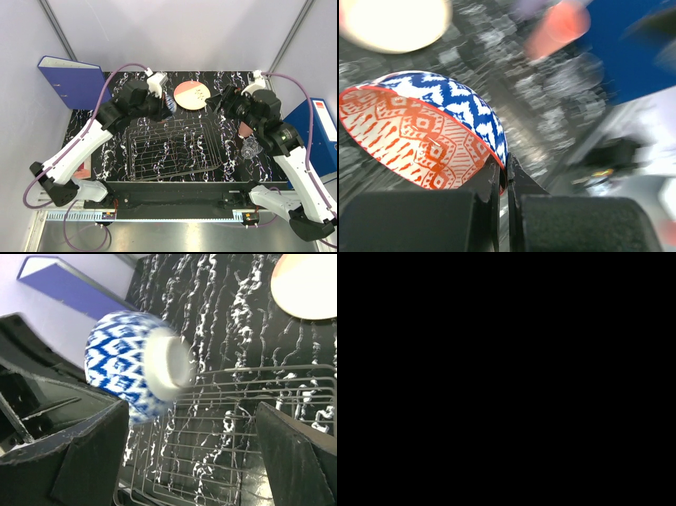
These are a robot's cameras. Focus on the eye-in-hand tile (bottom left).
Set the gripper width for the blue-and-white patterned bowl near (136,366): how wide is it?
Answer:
around 9.5 cm
